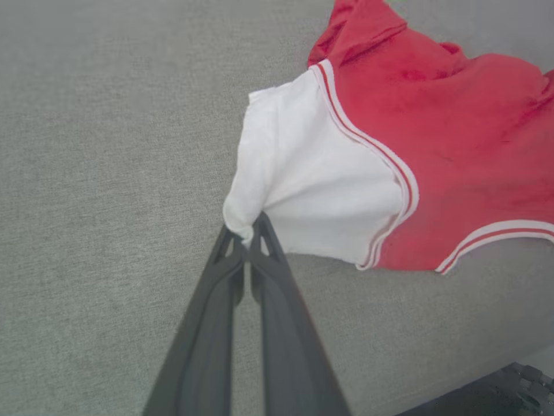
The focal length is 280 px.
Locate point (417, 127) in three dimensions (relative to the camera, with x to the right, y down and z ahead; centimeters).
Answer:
(12.4, -7.1, 25.3)

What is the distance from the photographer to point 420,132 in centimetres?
25.2

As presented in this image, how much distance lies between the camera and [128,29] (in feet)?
0.866

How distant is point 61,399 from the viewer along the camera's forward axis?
0.166m

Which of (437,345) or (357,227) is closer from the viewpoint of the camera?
(357,227)

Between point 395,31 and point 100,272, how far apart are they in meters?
0.325

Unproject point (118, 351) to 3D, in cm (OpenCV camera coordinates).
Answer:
(-10.4, 9.4, 17.8)

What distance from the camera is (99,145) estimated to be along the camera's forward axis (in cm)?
21.3

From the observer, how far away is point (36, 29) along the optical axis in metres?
0.251

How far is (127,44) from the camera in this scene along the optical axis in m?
0.256

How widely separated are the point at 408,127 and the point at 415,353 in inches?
7.22

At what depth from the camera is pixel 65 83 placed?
23.0 cm

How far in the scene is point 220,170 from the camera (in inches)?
8.77

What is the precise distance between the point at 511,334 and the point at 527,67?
25.9cm

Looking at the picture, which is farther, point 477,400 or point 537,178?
point 477,400

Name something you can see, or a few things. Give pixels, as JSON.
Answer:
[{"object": "cloth", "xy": [247, 227]}]

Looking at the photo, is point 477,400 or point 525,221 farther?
point 477,400

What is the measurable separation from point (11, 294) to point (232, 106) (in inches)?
8.47
